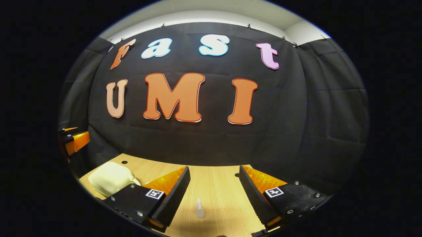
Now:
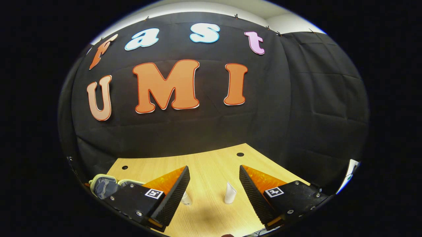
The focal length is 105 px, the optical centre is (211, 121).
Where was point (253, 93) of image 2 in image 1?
[263, 114]
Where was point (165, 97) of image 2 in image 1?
[170, 107]
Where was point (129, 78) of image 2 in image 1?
[141, 85]
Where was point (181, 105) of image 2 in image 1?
[184, 117]
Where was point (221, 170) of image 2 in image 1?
[208, 188]
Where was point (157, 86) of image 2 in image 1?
[164, 96]
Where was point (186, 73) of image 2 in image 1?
[191, 86]
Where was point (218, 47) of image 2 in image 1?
[226, 60]
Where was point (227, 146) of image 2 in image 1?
[229, 165]
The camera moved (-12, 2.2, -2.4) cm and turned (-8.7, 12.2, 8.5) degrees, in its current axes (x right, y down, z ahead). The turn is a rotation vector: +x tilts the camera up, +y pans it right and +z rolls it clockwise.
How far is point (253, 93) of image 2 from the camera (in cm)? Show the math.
Same point in image 1: (263, 114)
Lens distortion: too large to triangulate
Estimated depth: about 68.6 cm
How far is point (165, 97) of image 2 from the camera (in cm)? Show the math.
Same point in image 1: (170, 107)
Lens distortion: too large to triangulate
Estimated depth: about 50.5 cm
